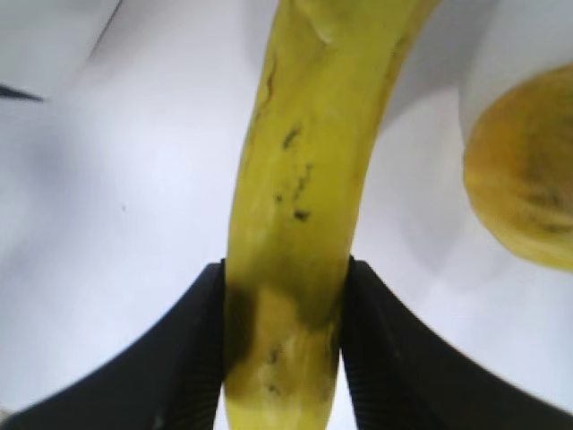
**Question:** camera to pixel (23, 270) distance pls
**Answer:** 207 millimetres

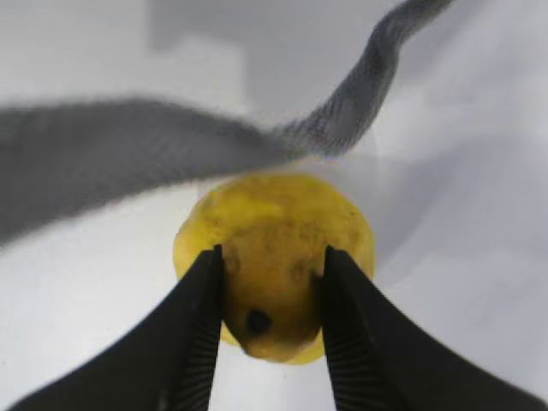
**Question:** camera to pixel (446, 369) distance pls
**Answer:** 66 millimetres

